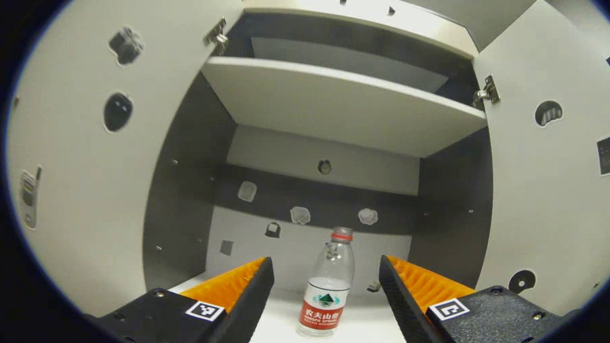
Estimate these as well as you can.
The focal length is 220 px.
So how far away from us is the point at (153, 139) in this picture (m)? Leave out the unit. 0.21
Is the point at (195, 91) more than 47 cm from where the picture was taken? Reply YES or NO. NO.
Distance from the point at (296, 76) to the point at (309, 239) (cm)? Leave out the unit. 38
